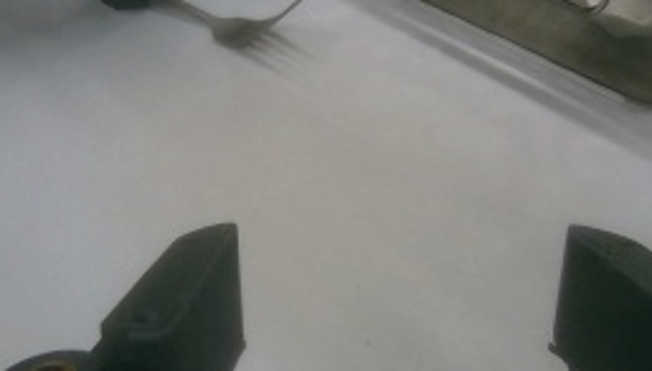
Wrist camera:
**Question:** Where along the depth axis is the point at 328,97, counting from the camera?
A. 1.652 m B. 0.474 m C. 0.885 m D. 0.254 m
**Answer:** D

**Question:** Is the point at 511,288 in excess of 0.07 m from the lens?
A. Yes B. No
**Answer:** A

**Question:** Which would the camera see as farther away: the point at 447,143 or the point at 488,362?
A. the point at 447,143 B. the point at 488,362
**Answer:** A

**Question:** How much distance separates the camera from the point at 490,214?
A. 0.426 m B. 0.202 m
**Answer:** B

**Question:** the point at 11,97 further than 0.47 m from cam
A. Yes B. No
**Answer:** B

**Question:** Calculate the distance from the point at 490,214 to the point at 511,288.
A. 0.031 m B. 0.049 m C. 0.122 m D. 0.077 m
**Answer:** A

